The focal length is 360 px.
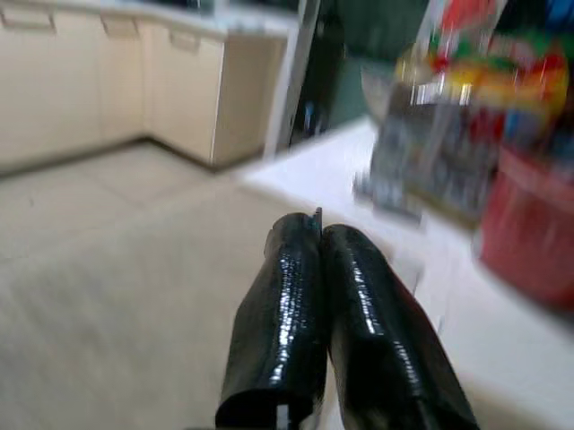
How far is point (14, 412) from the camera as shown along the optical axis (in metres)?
0.14

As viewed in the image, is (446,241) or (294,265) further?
(446,241)

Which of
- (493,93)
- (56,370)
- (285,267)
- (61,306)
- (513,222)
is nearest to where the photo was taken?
(285,267)

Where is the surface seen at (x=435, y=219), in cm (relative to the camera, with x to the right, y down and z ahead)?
(15.4, 0.8, 37.2)

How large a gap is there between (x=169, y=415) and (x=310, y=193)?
0.25 meters

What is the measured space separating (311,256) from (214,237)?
0.20m

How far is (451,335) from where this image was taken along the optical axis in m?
0.23

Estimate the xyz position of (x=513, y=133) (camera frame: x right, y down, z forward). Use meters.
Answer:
(0.200, -0.068, 0.316)

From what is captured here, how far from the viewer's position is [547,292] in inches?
10.34

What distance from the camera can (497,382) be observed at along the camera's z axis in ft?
0.67

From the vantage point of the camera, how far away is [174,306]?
0.665 ft

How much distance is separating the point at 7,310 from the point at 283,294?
18.4 centimetres

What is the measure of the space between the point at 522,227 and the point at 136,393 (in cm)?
26.9

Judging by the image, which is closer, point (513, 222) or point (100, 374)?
point (100, 374)

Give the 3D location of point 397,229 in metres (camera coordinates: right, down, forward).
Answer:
(0.104, 0.018, 0.338)

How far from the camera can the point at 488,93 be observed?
13.11 inches

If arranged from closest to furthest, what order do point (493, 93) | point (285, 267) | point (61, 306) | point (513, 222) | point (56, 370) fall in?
point (285, 267) < point (56, 370) < point (61, 306) < point (513, 222) < point (493, 93)

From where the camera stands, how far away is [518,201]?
0.861 feet

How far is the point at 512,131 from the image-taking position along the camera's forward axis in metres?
0.32

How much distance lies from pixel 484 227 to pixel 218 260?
219 millimetres

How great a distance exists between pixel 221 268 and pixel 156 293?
0.149 feet

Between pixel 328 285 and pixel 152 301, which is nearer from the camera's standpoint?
pixel 328 285

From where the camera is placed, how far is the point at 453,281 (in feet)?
0.94
